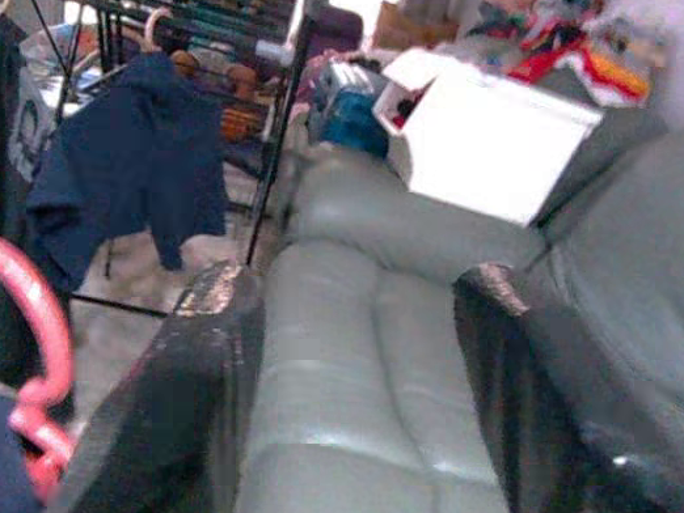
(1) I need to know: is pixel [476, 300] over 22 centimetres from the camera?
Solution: no
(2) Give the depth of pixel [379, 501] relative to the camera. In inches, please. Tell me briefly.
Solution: The distance between the lens and pixel [379, 501] is 25.5 inches.
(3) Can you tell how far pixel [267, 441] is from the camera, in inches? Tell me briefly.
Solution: Looking through the camera, pixel [267, 441] is about 27.2 inches away.
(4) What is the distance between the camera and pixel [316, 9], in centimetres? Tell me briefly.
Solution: Pixel [316, 9] is at a depth of 95.0 centimetres.
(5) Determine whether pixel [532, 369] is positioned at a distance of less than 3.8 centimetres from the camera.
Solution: no
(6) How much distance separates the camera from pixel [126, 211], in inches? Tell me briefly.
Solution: Pixel [126, 211] lies at roughly 32.8 inches from the camera.
